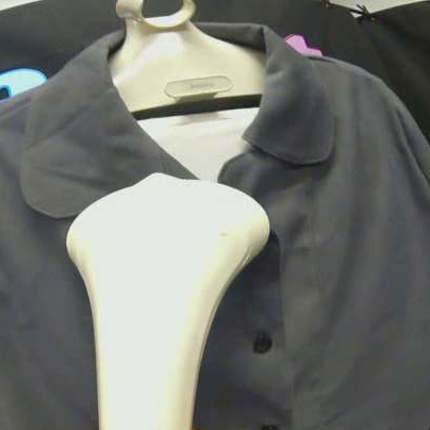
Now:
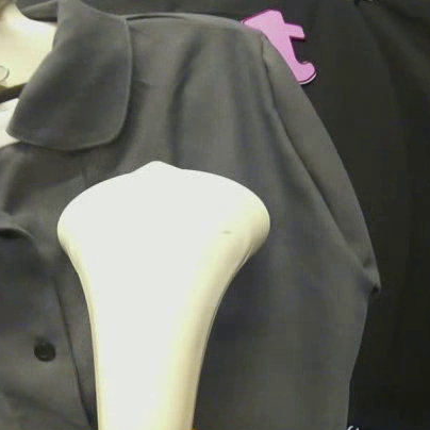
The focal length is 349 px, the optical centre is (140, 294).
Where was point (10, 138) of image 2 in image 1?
[247, 146]
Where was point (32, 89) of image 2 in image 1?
[271, 107]
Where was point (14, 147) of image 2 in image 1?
[253, 155]
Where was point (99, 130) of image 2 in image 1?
[317, 150]
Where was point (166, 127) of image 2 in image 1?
[354, 153]
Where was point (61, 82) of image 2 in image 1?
[293, 105]
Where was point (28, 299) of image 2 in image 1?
[261, 296]
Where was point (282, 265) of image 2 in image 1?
[423, 261]
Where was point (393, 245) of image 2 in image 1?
hidden
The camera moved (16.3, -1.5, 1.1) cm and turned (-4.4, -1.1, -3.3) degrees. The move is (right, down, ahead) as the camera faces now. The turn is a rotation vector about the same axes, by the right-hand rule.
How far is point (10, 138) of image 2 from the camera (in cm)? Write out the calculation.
Same point in image 1: (247, 146)
Lens distortion: too large to triangulate
Depth ≈ 18.6 cm
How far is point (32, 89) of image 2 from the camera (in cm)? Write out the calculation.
Same point in image 1: (271, 107)
Lens distortion: too large to triangulate
Depth ≈ 16.4 cm
